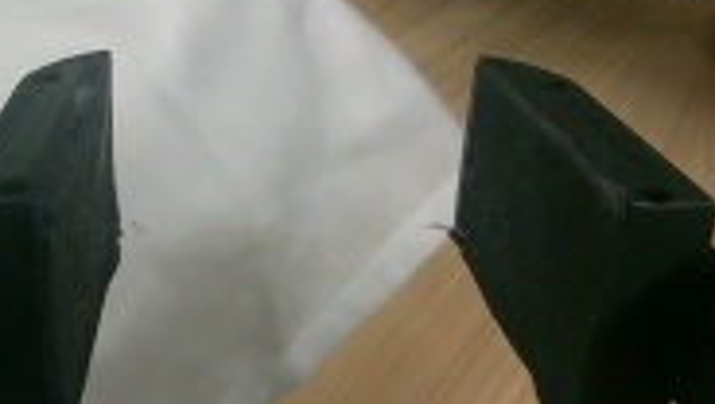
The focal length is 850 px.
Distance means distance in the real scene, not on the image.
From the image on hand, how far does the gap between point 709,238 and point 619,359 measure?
0.044 ft

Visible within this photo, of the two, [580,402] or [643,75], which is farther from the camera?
[643,75]

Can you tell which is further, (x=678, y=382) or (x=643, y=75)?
(x=643, y=75)

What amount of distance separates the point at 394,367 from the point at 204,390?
1.92 inches

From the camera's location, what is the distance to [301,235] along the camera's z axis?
226 mm

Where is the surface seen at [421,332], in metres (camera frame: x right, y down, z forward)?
(0.015, 0.033, 0.227)

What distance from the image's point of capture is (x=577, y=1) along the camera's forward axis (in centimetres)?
32.0

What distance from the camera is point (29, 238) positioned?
0.232 feet

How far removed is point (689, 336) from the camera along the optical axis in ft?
0.268

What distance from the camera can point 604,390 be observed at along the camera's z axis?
8.4 centimetres

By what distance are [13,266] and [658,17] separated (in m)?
0.299

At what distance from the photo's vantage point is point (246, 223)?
8.64 inches

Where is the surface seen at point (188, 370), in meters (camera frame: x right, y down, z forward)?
(-0.040, 0.039, 0.200)

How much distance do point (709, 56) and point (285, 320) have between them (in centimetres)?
19.3

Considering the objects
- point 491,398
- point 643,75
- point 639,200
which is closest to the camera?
point 639,200

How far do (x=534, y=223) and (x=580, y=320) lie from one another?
1.2 centimetres

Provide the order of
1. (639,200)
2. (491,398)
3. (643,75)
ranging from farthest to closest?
(643,75)
(491,398)
(639,200)

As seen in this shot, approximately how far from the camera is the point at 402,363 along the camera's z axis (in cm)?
22.2

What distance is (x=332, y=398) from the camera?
21.2 cm

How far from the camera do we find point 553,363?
0.088 meters

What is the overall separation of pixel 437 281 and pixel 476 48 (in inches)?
3.68

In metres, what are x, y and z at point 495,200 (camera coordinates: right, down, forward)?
(0.015, 0.000, 0.100)

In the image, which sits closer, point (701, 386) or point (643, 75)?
point (701, 386)
